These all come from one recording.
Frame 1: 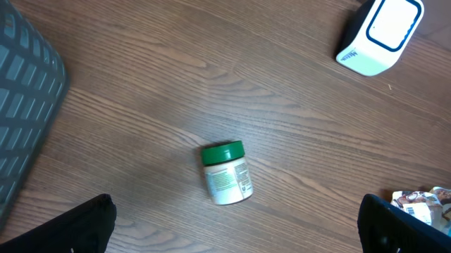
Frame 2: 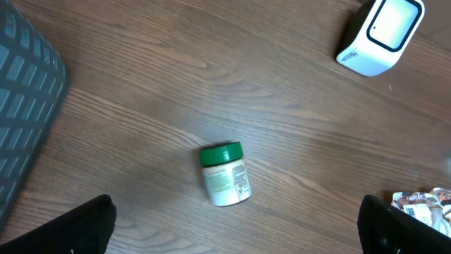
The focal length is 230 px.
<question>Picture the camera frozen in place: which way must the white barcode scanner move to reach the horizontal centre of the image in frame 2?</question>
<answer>Left.</answer>
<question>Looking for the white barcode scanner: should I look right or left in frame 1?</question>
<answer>Right.</answer>
